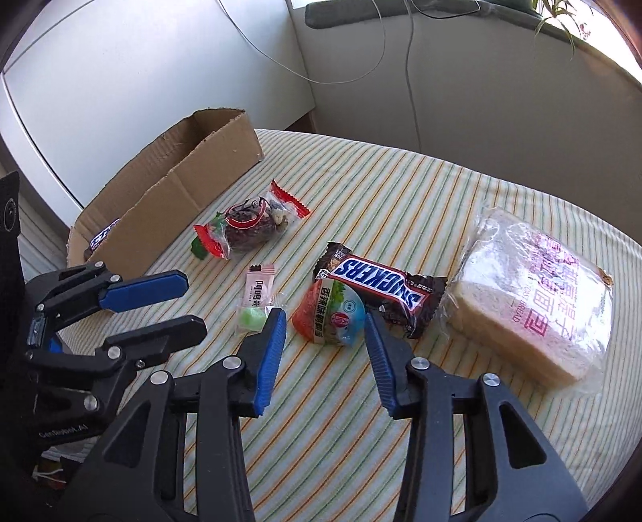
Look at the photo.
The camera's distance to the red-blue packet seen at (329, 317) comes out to 12.9 centimetres.
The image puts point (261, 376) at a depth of 7.1 centimetres.
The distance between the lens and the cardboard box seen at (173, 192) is 19.2 centimetres.
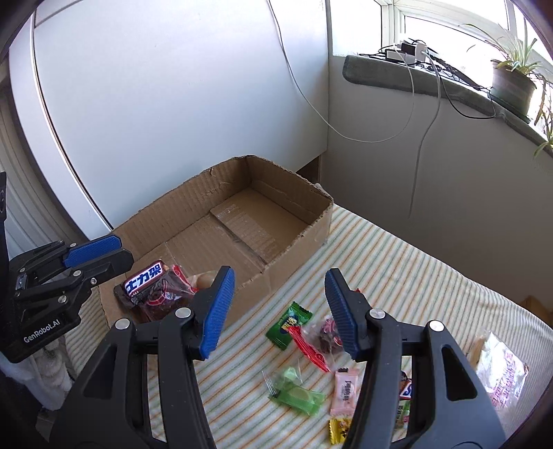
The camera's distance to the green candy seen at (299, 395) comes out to 13.5 centimetres.
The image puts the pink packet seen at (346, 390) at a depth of 13.4 centimetres.
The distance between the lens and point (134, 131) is 22.9 centimetres.
